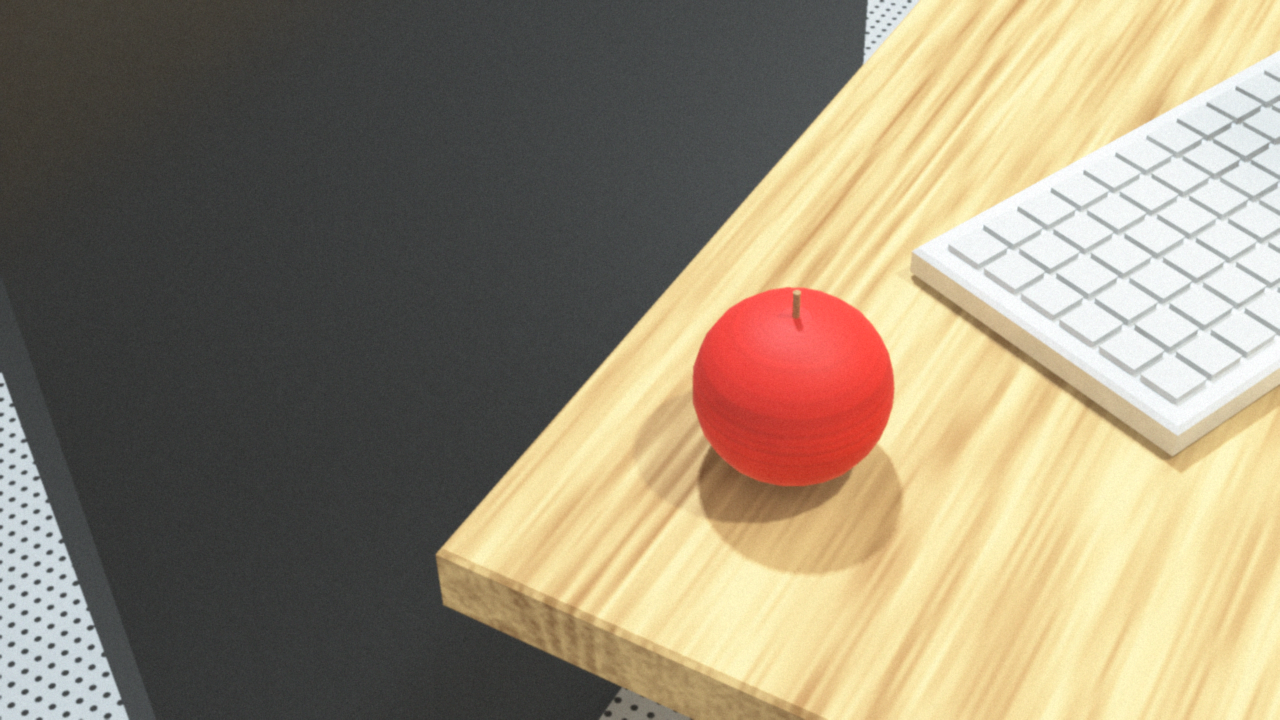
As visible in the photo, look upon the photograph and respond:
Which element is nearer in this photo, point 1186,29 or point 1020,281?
point 1020,281

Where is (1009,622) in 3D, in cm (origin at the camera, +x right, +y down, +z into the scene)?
(11.7, 8.3, 55.7)

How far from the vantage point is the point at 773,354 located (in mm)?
564

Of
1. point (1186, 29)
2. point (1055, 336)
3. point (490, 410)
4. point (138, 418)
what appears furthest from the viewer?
point (490, 410)

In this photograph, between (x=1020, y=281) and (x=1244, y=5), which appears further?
(x=1244, y=5)

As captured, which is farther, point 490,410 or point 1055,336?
point 490,410

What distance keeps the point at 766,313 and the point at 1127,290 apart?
0.517ft

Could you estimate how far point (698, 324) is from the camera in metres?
0.667

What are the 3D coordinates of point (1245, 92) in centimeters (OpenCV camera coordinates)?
(25.7, -11.4, 74.5)

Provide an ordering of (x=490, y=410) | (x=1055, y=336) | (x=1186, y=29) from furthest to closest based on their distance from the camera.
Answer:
1. (x=490, y=410)
2. (x=1186, y=29)
3. (x=1055, y=336)

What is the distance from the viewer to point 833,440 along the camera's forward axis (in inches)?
22.30

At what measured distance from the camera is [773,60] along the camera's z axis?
1.151 metres

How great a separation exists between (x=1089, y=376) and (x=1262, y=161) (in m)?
0.150

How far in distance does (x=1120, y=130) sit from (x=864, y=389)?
25.4 centimetres

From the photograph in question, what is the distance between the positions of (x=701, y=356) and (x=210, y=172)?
0.224 meters

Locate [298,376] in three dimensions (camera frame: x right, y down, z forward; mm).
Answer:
(-153, 7, 784)

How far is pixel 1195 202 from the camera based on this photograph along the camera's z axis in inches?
27.19

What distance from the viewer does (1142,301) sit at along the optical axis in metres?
0.645

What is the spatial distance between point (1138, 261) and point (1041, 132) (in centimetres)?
11.2

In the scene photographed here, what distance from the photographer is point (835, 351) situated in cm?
56.6

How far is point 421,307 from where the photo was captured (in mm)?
859

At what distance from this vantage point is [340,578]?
876mm

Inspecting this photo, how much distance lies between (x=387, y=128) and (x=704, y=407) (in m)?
0.270
